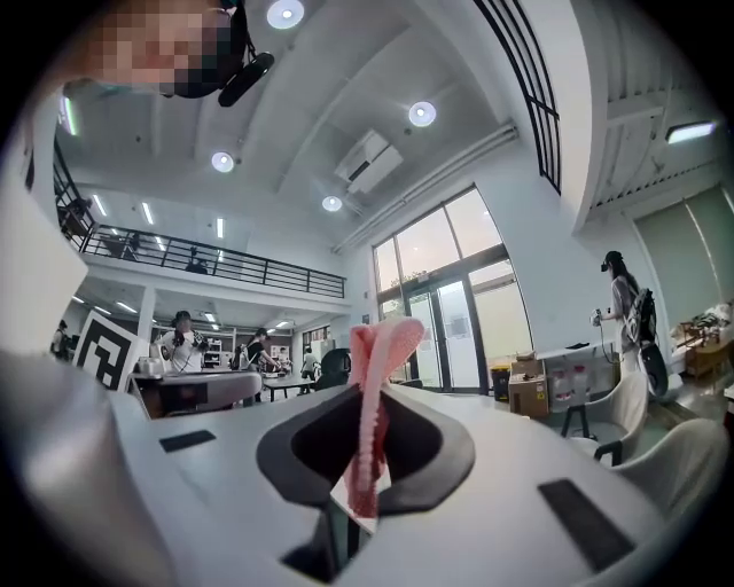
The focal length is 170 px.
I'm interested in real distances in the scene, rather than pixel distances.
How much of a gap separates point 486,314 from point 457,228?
82.97 inches

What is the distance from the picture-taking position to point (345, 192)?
5.050m

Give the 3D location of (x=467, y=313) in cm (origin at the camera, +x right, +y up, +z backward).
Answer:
(199.7, -30.0, -330.6)

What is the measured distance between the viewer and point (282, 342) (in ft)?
21.402

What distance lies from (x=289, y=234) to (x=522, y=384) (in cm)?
670.5

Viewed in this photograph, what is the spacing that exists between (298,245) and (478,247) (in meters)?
5.200

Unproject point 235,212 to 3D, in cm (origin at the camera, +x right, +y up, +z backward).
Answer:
(-435.5, 279.6, -442.9)

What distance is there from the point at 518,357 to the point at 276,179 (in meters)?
7.226

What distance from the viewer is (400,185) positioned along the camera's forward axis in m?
4.345

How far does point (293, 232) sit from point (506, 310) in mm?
6296

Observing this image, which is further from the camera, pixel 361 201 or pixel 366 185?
pixel 361 201

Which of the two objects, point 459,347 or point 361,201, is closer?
point 459,347

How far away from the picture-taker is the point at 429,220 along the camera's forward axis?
4343 mm

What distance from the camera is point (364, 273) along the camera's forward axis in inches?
215.23

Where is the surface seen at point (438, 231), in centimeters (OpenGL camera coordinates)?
(173.7, 173.8, -409.2)

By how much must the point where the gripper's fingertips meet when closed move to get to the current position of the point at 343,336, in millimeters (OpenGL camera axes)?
(-854, -1142, -5310)

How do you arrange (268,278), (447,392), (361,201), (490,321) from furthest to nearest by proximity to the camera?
1. (361,201)
2. (268,278)
3. (447,392)
4. (490,321)

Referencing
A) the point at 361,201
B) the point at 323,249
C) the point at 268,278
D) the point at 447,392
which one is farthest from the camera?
the point at 323,249

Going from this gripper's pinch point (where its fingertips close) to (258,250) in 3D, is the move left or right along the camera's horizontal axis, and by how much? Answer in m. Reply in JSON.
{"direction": "left", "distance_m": 3.269}

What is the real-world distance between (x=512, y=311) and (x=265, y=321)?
24.963ft

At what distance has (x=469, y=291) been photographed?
10.887 ft

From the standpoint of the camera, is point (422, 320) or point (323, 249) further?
point (323, 249)

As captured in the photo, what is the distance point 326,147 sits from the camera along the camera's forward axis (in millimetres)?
3696

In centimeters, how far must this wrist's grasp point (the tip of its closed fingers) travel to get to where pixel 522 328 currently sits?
362.0

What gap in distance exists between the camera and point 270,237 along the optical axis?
4817 millimetres

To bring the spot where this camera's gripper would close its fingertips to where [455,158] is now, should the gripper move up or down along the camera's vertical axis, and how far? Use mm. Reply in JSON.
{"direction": "up", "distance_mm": 3177}

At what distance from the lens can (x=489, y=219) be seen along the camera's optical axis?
3132mm
